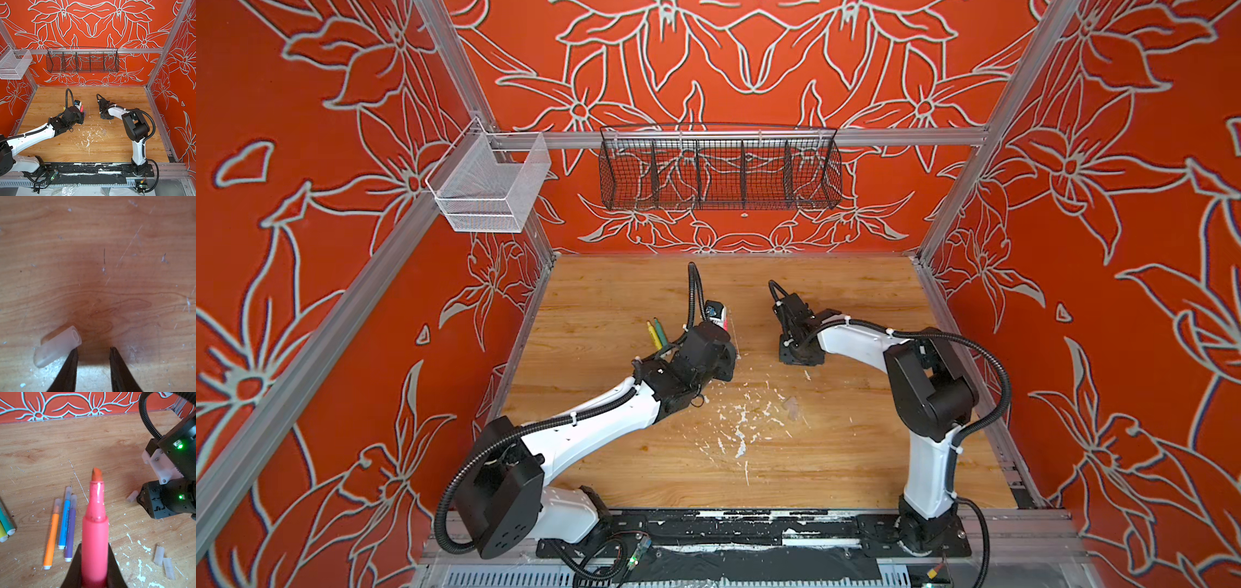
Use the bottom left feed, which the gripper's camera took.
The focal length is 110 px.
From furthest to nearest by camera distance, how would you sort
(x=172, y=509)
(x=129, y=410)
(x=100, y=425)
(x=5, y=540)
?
1. (x=129, y=410)
2. (x=100, y=425)
3. (x=5, y=540)
4. (x=172, y=509)

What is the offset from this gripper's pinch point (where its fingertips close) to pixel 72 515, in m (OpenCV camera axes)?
(-0.053, 0.006, 0.157)

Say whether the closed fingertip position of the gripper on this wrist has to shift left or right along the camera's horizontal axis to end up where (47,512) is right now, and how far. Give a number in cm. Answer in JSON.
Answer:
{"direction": "left", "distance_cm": 11.4}

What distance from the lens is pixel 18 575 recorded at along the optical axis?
0.203m

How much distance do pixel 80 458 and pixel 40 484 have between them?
141 millimetres

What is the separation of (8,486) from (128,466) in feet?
1.132

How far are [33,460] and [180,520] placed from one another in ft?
1.443

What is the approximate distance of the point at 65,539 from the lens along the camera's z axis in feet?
0.753

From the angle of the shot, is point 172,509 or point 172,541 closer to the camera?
point 172,509

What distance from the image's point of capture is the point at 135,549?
25.8cm

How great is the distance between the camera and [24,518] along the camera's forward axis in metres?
0.244

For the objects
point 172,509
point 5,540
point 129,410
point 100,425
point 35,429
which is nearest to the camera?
point 172,509

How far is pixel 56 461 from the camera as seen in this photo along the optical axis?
325mm

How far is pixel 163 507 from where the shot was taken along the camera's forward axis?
0.211 metres

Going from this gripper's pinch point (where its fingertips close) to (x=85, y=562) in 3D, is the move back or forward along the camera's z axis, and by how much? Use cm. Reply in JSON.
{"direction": "back", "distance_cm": 3.6}

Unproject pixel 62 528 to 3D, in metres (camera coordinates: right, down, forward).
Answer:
(-0.077, 0.077, 0.237)

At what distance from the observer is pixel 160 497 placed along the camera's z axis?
21.1 cm

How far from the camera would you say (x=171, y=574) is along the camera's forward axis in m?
0.240

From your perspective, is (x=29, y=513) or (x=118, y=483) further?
(x=118, y=483)

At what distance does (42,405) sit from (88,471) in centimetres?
30.0

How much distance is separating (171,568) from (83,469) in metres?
0.300

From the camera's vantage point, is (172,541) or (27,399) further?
(27,399)

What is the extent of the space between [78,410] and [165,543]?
0.518 meters

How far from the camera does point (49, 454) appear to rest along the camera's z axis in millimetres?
332

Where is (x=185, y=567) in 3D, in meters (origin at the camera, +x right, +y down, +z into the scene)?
(0.193, 0.161, 0.261)

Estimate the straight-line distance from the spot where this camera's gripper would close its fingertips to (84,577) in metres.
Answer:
0.032

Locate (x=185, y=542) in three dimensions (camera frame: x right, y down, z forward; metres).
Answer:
(0.212, 0.120, 0.286)
